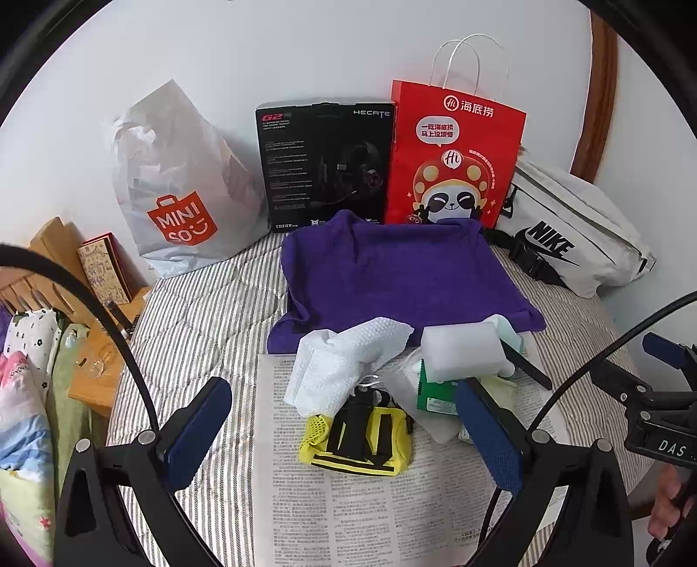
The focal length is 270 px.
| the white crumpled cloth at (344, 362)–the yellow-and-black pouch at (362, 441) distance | 8 centimeters. |
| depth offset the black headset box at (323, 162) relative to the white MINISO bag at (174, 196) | 10 centimeters. |
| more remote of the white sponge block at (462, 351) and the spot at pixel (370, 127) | The spot at pixel (370, 127). |
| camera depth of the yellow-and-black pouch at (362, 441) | 23 centimeters. |
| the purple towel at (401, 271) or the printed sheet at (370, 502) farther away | The purple towel. |
